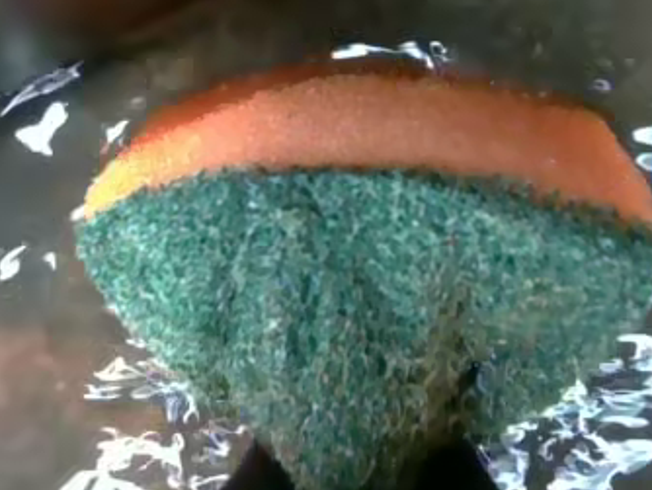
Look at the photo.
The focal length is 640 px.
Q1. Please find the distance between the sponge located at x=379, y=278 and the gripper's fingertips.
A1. 37 millimetres.

